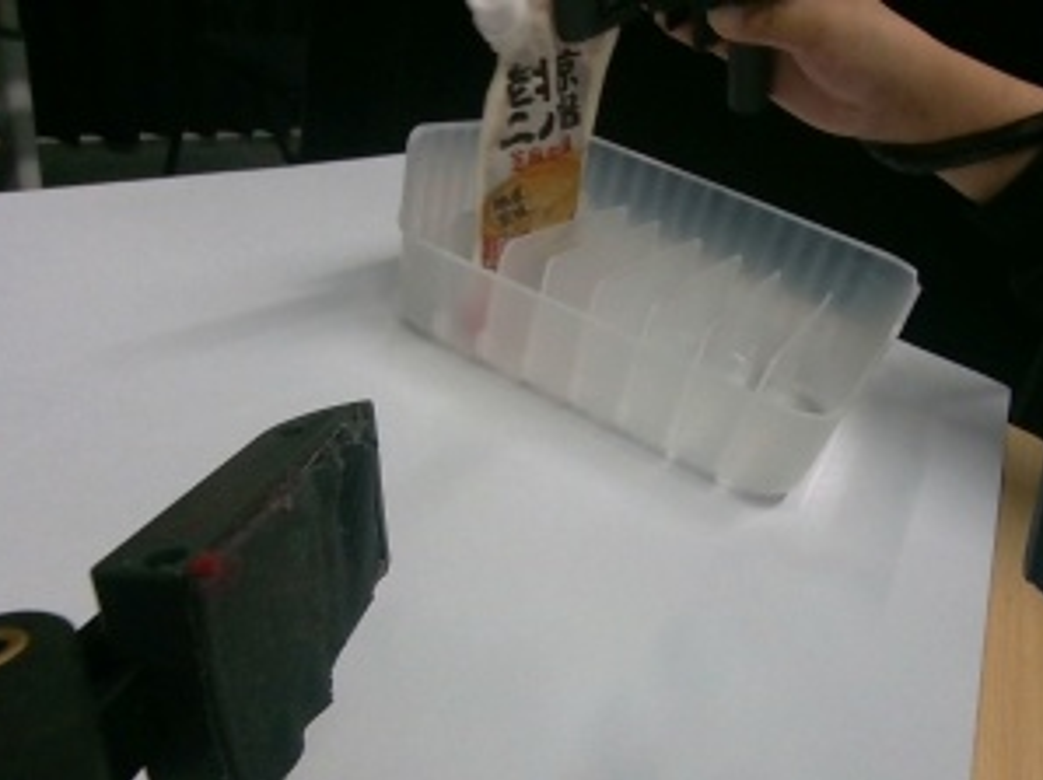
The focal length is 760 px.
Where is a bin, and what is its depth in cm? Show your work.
Location: (666, 323)
Endpoints: (405, 200), (859, 394)
Apparent size = √((859 − 405)² + (394 − 200)²) = 494 px
Real size ≈ 24.6 cm
Distance from the camera = focal length × real size ÷ apparent size = 760 × 24.6 ÷ 494 = 37.8 cm
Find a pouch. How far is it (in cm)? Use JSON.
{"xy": [530, 141], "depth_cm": 34.5}
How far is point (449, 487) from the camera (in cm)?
28.5
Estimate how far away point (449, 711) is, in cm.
20.6
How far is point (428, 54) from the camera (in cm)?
135.2
